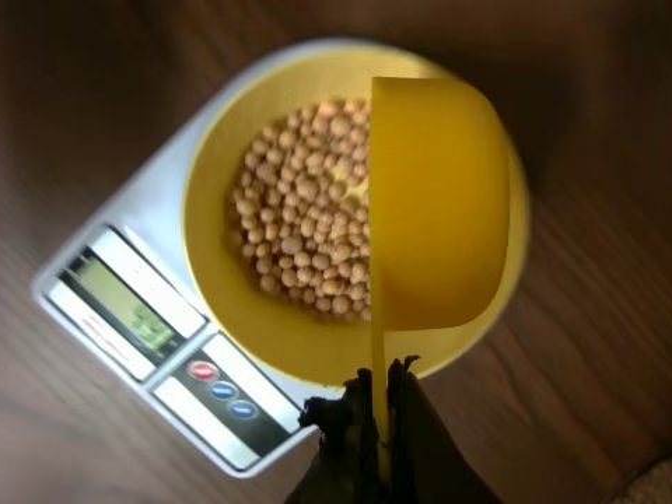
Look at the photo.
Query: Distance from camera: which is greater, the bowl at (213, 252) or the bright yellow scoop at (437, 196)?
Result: the bowl
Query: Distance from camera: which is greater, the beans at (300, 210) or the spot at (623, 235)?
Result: the spot at (623, 235)
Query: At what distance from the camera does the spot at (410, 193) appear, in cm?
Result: 9.0 centimeters
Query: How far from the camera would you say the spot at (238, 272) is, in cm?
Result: 17.9 centimeters
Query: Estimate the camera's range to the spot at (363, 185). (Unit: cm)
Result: 19.2 centimeters
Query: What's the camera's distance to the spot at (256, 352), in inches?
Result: 6.6 inches
